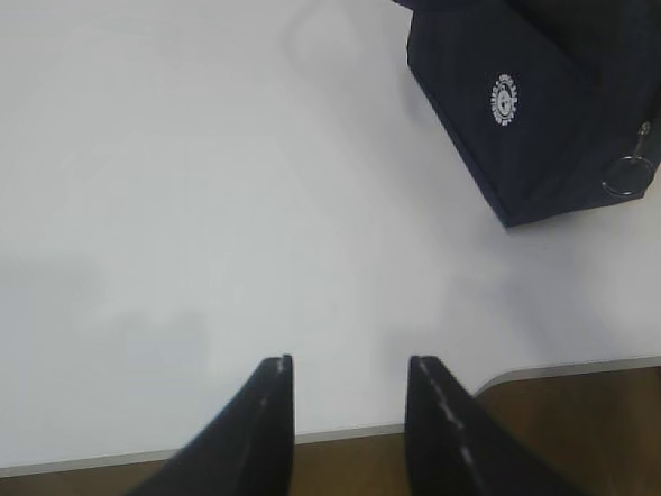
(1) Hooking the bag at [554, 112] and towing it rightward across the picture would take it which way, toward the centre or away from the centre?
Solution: away from the centre
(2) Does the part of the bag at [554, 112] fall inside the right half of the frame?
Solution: yes
